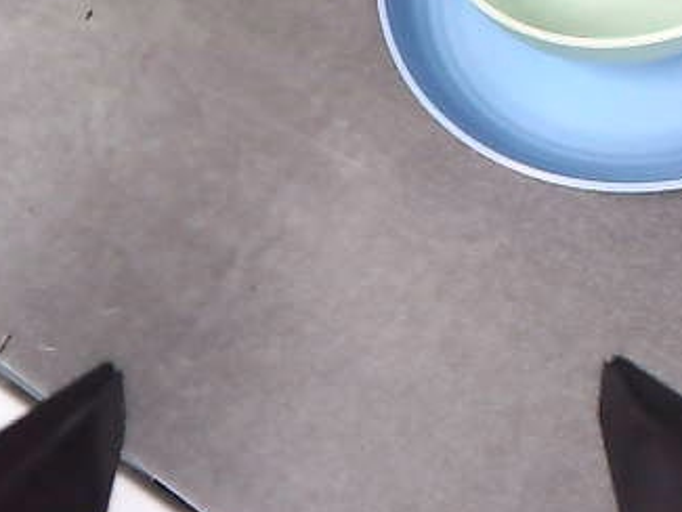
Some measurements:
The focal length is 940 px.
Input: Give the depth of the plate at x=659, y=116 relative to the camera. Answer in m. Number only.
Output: 0.35
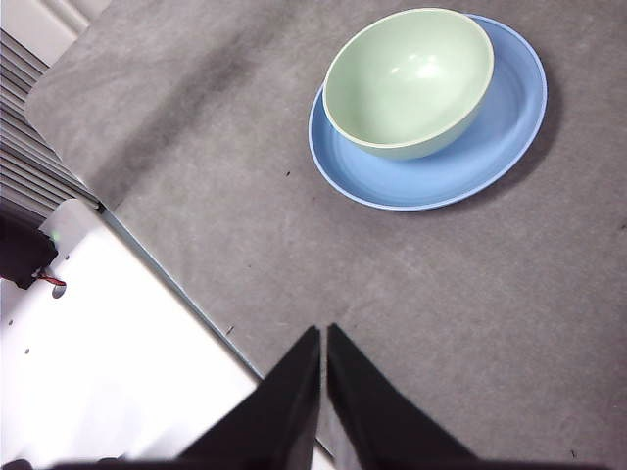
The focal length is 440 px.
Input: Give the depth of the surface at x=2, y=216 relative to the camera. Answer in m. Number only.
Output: 0.46
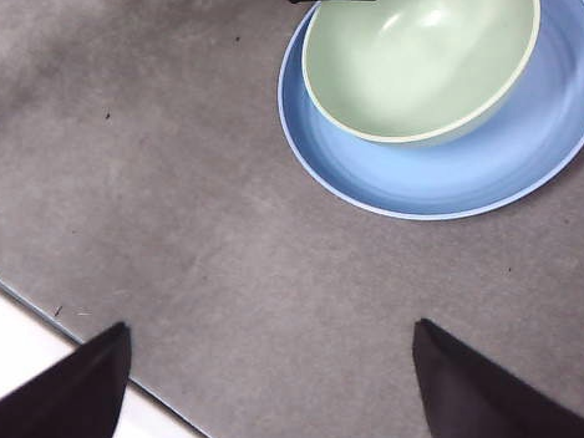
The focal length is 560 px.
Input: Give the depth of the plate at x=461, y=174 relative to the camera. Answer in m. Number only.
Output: 0.35
